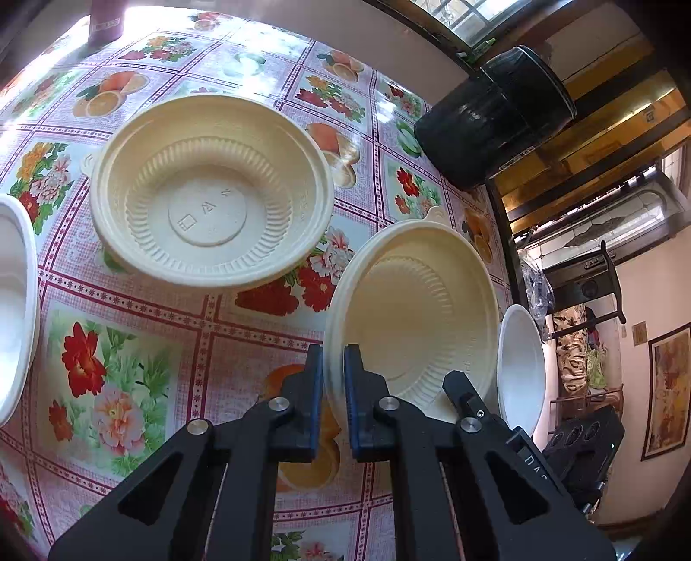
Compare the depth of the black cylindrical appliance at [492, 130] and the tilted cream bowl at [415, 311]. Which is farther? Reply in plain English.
Between the black cylindrical appliance at [492, 130] and the tilted cream bowl at [415, 311], the one lying at greater depth is the black cylindrical appliance.
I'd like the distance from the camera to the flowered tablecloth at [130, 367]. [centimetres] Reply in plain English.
The camera sees the flowered tablecloth at [130, 367] at a depth of 11.2 centimetres.
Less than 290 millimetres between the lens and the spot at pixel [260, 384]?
yes
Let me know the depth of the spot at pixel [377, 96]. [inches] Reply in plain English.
In camera coordinates, the spot at pixel [377, 96] has a depth of 13.7 inches.
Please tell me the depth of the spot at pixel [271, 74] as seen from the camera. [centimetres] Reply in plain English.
The spot at pixel [271, 74] lies at roughly 24.6 centimetres from the camera.
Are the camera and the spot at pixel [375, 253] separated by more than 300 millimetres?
no
